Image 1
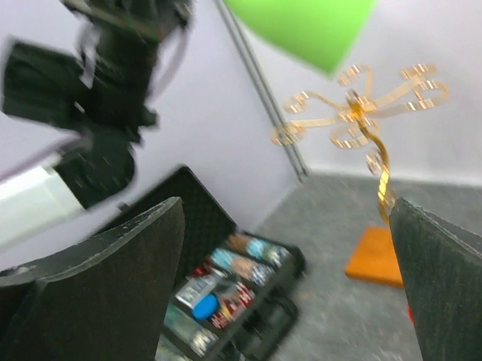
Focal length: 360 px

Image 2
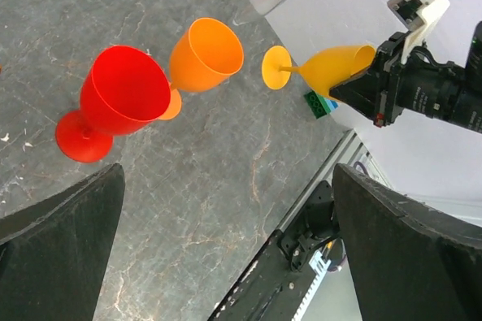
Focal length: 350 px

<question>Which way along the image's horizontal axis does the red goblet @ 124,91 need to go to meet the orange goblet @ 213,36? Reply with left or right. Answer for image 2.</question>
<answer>Right</answer>
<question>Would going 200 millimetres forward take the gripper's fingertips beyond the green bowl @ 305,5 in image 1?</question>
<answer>Yes</answer>
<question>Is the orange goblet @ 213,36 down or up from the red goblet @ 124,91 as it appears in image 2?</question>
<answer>Up</answer>
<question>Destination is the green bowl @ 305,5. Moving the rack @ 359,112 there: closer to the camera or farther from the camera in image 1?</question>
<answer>Closer</answer>
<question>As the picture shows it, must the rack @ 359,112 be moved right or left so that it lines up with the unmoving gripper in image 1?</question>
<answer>Left</answer>
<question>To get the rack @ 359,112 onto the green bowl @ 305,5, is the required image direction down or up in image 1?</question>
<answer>Up</answer>
